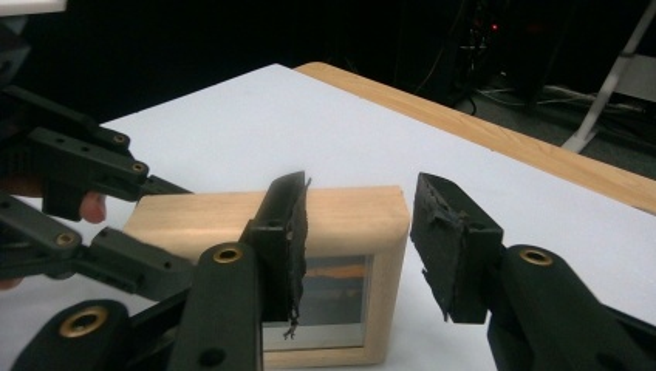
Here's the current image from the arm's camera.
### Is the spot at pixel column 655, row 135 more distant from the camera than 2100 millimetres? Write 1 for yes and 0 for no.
0

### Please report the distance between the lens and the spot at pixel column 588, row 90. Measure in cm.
170.9 centimetres.

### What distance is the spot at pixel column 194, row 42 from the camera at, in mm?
934 millimetres.

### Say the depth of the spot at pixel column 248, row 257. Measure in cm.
6.9 centimetres.

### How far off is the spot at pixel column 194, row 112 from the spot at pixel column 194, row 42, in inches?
22.8 inches.

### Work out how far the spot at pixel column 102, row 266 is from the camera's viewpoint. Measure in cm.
12.6 centimetres.

